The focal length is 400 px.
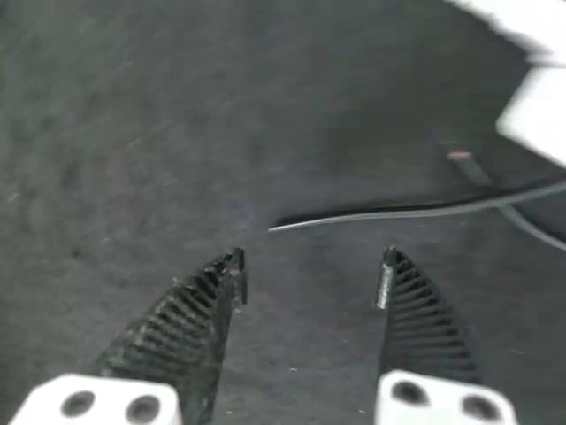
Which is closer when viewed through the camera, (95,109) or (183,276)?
(95,109)

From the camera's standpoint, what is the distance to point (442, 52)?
0.422 ft

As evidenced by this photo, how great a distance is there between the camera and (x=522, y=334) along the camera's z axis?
0.584ft

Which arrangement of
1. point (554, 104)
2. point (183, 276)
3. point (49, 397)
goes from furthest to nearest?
point (183, 276), point (554, 104), point (49, 397)

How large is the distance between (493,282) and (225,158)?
12.1cm

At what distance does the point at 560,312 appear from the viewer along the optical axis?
0.562 ft

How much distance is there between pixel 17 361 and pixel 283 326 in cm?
13.9

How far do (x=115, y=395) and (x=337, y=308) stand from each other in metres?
0.118

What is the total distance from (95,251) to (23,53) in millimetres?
80

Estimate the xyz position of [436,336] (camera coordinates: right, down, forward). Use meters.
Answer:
(0.036, 0.029, 0.091)

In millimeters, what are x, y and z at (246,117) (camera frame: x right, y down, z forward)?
(-11, -31, 141)

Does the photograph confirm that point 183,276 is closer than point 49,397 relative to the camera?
No

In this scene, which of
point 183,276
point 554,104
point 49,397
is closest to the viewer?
point 49,397

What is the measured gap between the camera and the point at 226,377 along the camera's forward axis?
20.2 cm

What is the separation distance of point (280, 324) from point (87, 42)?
0.445ft

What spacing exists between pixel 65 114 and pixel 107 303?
0.086 meters

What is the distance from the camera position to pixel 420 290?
0.104 metres

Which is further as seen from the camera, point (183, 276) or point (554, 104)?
point (183, 276)

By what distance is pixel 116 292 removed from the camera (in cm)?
18.0

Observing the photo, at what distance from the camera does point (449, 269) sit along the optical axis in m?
0.165

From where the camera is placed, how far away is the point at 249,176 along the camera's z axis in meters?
0.151

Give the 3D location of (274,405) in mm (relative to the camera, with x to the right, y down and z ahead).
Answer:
(-2, 103, 209)

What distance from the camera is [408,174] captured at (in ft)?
0.485
